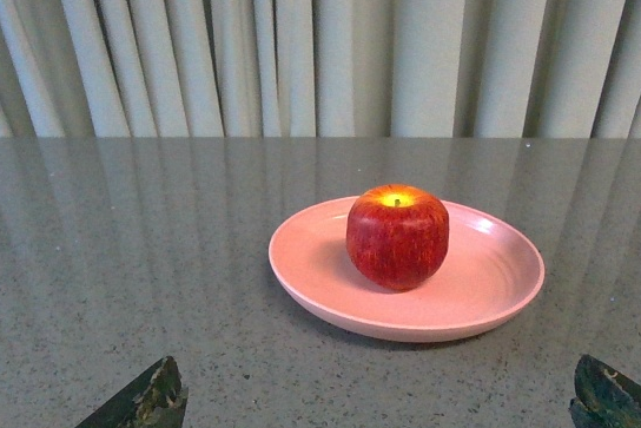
Prompt: Could you tell me whether the apple would fit into a gap 20 centimetres wide?
Response: yes

